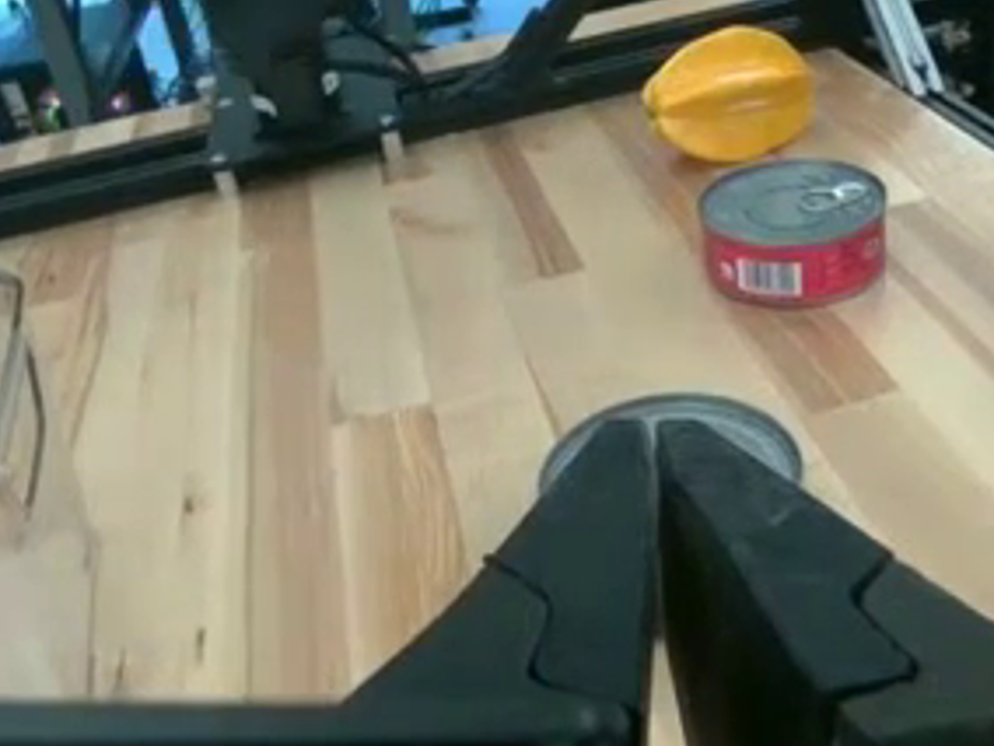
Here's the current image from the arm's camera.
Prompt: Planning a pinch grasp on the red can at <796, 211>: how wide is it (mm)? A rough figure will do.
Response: 77

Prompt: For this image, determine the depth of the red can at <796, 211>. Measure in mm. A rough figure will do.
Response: 507

